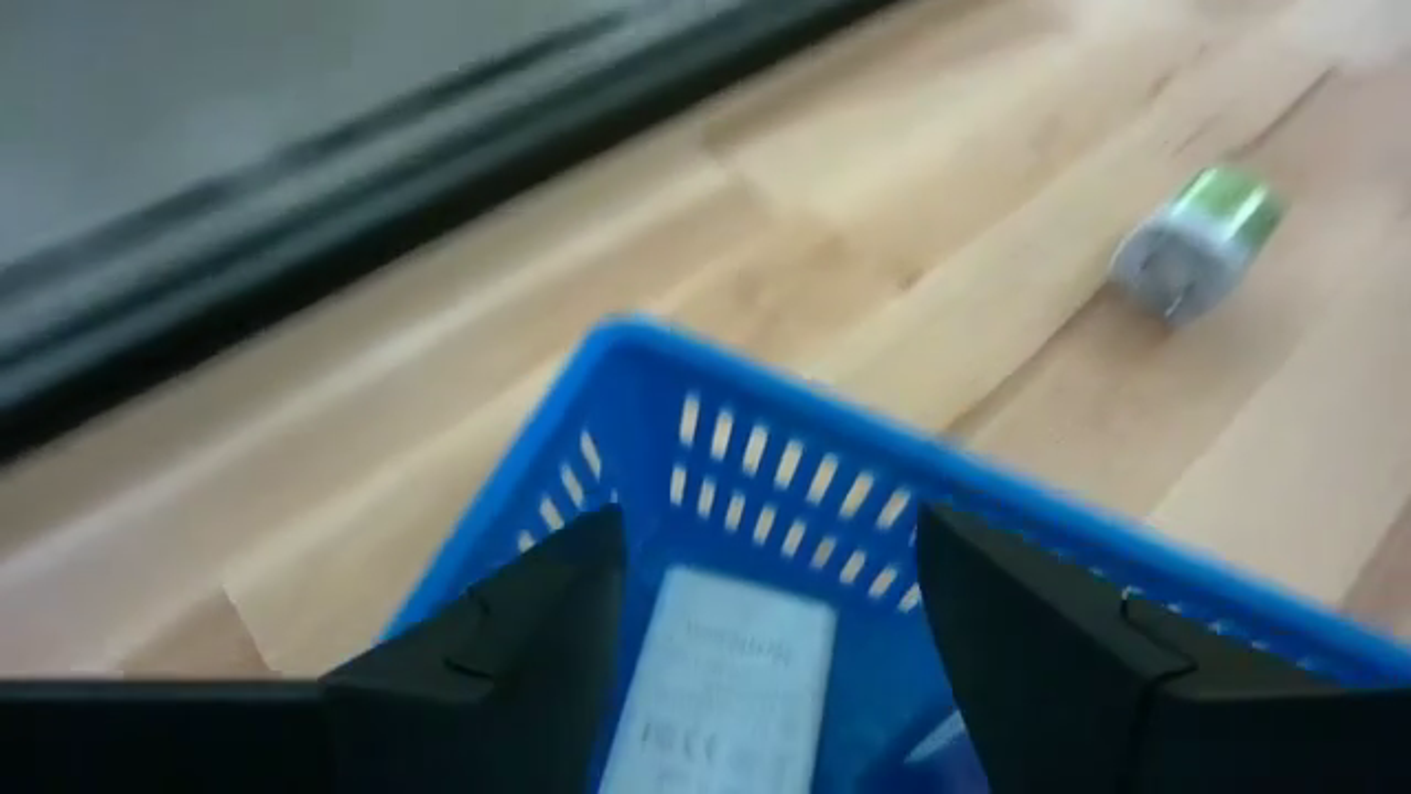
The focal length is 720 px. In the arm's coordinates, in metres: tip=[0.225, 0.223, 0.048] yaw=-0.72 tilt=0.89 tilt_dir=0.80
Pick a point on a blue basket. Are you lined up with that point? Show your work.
Blue basket: pixel (796, 517)
Spot straight below the gripper: (743, 622)
Offset right in the picture ≈ 0.009 m
Offset up in the picture ≈ 0.014 m
Picture right, in the arm's axes = (cos(yaw), sin(yaw)) = (cos(-0.72), sin(-0.72)) = (0.752, -0.659)
Picture up, in the arm's axes = (-sin(yaw), cos(yaw)) = (0.659, 0.752)
Move = offset right × picture right + offset up × picture up = 0.009 × (0.752, -0.659) + 0.014 × (0.659, 0.752) = (0.016, 0.005) m
Goal = tip + move = (0.225, 0.223) + (0.016, 0.005) = (0.241, 0.228) m
Length of the move = √(0.016² + 0.005²) = 0.017 m
Lined up (within 0.02 m)? 0.017 < 0.02, so yes
